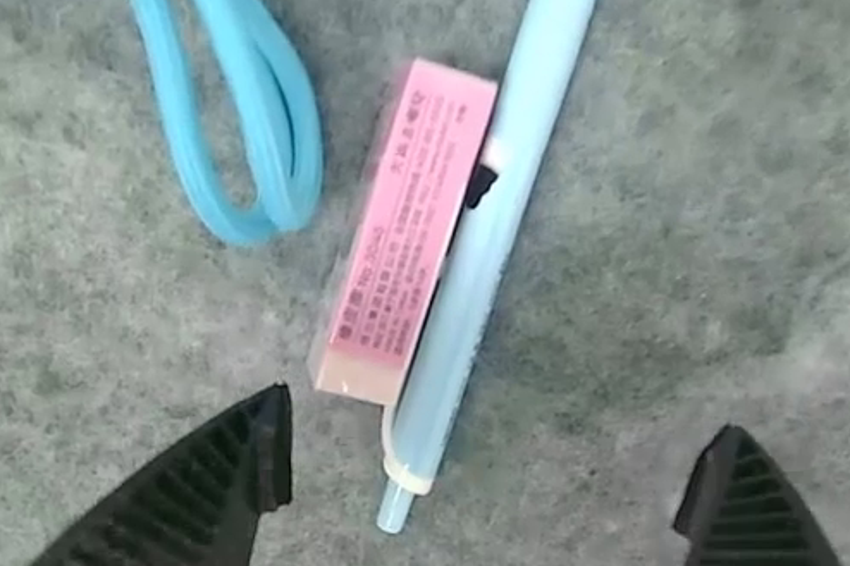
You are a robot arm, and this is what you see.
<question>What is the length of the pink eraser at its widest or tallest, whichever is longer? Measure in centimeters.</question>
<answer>6 cm</answer>
